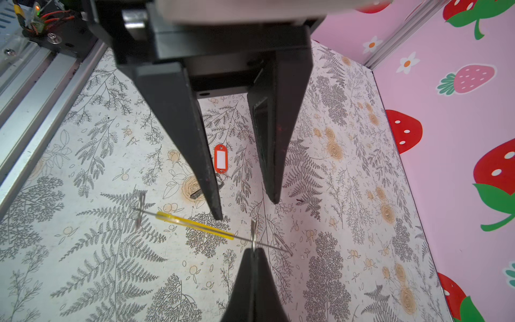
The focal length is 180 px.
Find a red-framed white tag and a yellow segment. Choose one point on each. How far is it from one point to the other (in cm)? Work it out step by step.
Red-framed white tag: pixel (220, 160), depth ≈ 29.6 cm
Yellow segment: pixel (195, 223), depth ≈ 24.6 cm
Gap across the image ≈ 8.3 cm
Depth gap = 29.6 − 24.6 = 5.0 cm
Straight-line distance = √(gap across the image² + depth gap²) = √(8.3² + 5.0²) = 9.7 cm
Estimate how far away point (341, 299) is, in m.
0.29
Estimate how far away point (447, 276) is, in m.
0.40
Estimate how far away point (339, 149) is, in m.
0.42
